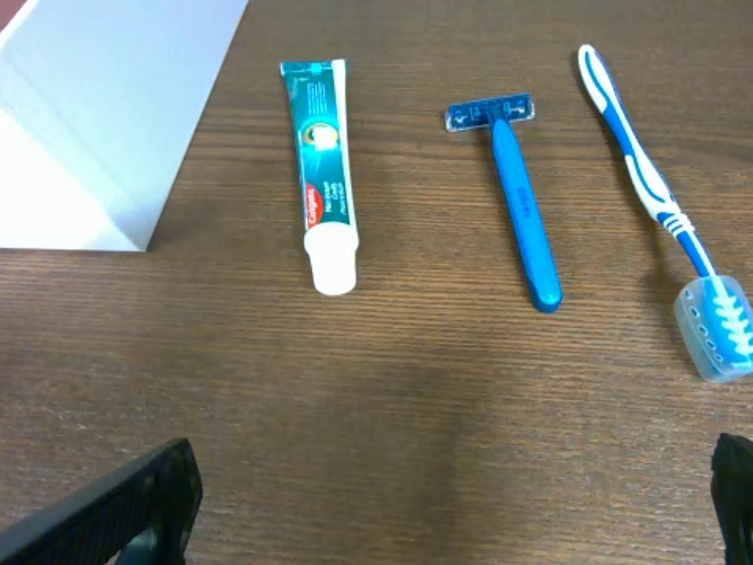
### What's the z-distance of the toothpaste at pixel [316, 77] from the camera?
It's 26.3 cm away.

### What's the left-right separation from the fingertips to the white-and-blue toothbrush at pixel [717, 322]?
Roughly 9.4 cm right for the white-and-blue toothbrush at pixel [717, 322].

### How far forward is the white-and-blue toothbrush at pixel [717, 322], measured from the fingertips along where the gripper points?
The white-and-blue toothbrush at pixel [717, 322] is 8.1 cm ahead.

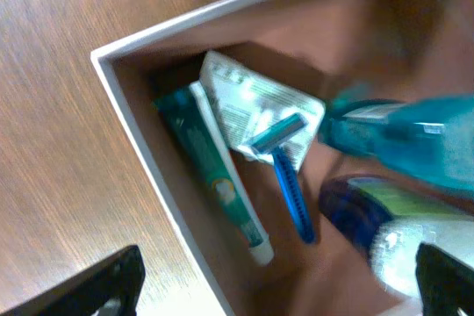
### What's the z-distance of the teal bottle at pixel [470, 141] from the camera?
It's 9.6 cm away.

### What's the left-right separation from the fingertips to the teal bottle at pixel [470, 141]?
Roughly 6.7 cm right for the teal bottle at pixel [470, 141].

